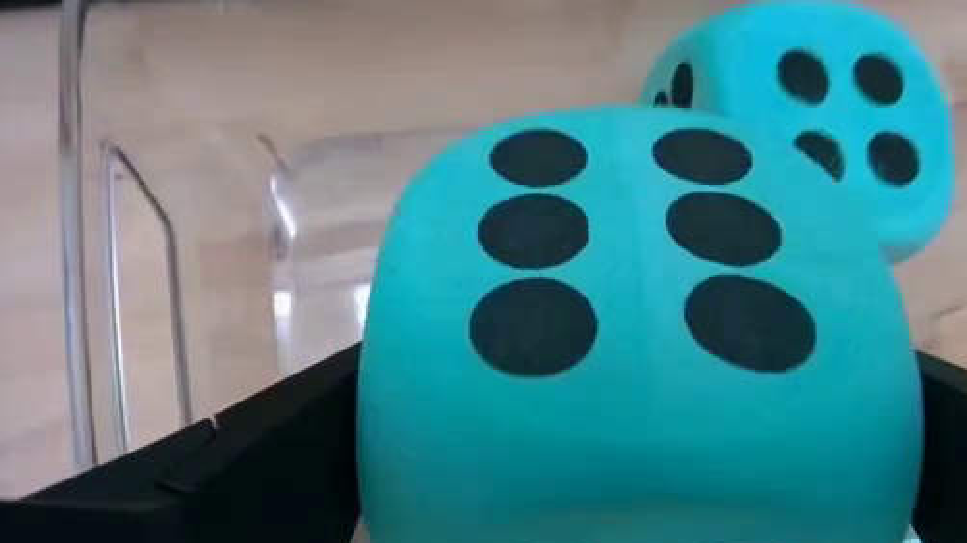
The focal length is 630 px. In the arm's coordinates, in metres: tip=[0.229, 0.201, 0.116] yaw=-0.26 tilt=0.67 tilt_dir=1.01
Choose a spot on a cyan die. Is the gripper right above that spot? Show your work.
Cyan die: pixel (628, 293)
Where the gripper would land: (631, 369)
Gap right in the image ≈ -0.011 m
Gap up in the image ≈ 0.005 m
Image right, in the arm's axes = (cos(yaw), sin(yaw)) = (cos(-0.26), sin(-0.26)) = (0.966, -0.257)
Image up, in the arm's axes = (-sin(yaw), cos(yaw)) = (0.257, 0.966)
Move = gap right × image right + gap up × image up = -0.011 × (0.966, -0.257) + 0.005 × (0.257, 0.966) = (-0.009, 0.008) m
Target = tip + move = (0.229, 0.201) + (-0.009, 0.008) = (0.220, 0.209) m
Distance to move = √((-0.009)² + 0.008²) = 0.012 m
Lined up (within 0.02 m)? 0.012 < 0.02, so yes
